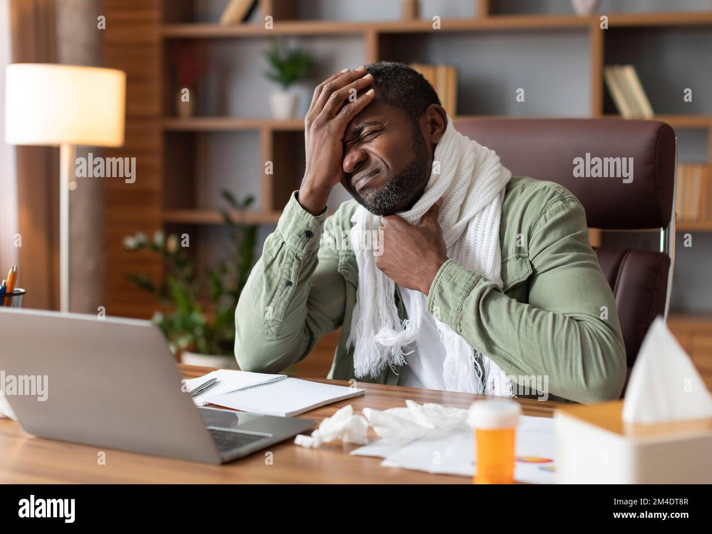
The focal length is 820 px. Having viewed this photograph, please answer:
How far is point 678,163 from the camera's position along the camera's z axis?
2871mm

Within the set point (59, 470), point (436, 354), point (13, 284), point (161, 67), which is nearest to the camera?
point (59, 470)

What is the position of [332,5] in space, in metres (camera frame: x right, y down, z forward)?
(-0.10, -1.08, 3.37)

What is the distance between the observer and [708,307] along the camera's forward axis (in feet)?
9.95

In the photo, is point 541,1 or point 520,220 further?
point 541,1

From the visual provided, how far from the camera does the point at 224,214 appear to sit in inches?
125

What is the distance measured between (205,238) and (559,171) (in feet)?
7.43

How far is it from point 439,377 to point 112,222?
94.9 inches

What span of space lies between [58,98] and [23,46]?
0.60m

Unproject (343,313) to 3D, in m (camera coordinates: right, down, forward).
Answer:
(-0.02, 0.09, 1.59)

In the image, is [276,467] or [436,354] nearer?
[276,467]

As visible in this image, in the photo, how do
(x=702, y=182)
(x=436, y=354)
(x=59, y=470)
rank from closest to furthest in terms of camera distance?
(x=59, y=470) < (x=436, y=354) < (x=702, y=182)

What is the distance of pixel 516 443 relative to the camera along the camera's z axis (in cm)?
89

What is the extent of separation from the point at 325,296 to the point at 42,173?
1898 mm

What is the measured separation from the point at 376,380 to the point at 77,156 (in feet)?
7.42

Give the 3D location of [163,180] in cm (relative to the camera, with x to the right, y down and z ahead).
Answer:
(-80, -36, 340)

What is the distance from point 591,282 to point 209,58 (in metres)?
2.64

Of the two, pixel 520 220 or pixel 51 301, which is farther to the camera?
pixel 51 301

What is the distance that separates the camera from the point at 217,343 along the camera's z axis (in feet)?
9.67

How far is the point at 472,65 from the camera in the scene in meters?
3.19

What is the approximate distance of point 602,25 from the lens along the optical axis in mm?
2825

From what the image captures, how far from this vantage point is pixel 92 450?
0.89m

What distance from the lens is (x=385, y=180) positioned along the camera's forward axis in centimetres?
139
